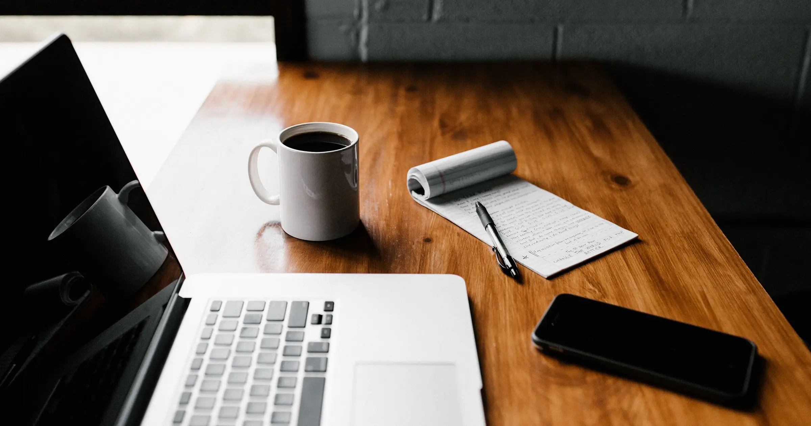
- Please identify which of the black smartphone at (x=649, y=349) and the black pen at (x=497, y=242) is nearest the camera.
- Closer: the black smartphone
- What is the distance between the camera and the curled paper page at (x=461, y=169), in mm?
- It's about 826 millimetres away.
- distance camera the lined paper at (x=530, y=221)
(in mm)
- About 773 millimetres from the camera.
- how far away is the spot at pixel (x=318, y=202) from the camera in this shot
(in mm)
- About 723 millimetres.
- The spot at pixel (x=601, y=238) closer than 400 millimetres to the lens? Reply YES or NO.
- NO
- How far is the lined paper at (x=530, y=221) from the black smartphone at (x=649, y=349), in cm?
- About 19.2 centimetres apart.
